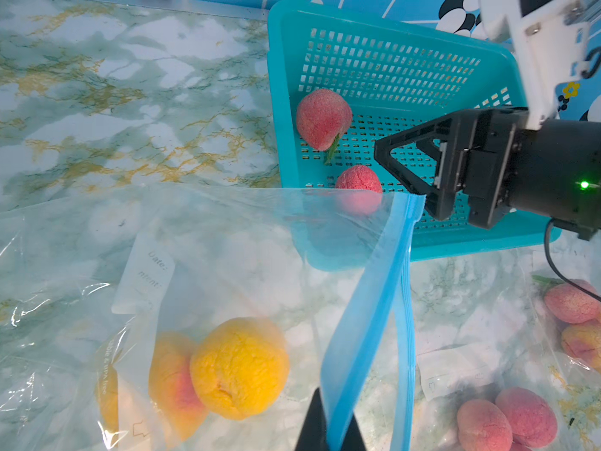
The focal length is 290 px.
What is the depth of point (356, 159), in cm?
41.1
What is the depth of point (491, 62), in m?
0.401
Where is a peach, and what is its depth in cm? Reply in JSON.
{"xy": [485, 432], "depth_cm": 33.0}
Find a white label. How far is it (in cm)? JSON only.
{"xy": [462, 366], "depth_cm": 39.5}
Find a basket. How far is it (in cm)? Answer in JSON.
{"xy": [409, 73], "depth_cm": 39.4}
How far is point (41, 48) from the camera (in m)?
0.307
